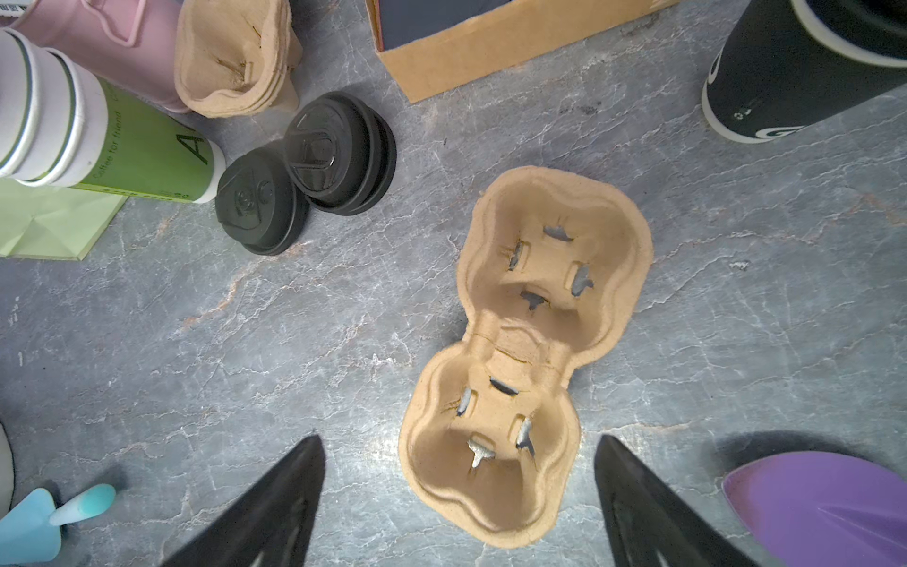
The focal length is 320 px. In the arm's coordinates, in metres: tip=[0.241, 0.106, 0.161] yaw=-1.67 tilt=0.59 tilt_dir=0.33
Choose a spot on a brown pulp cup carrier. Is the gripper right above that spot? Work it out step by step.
Brown pulp cup carrier: at (555, 258)
Going straight down, the gripper lands at: (501, 371)
Error right in the picture ~ 0.035 m
Error up in the picture ~ 0.069 m
Picture right, in the arm's axes = (cos(yaw), sin(yaw)) = (cos(-1.67), sin(-1.67)) = (-0.099, -0.995)
Picture up, in the arm's axes = (-sin(yaw), cos(yaw)) = (0.995, -0.099)
Move = error right * picture right + error up * picture up = 0.035 * (-0.099, -0.995) + 0.069 * (0.995, -0.099) = (0.065, -0.042) m
New position = tip + move = (0.241, 0.106) + (0.065, -0.042) = (0.306, 0.064) m
Length of the move = sqrt(0.065**2 + (-0.042)**2) = 0.077 m
Lined up (within 0.02 m)? 0.077 >= 0.02, so no
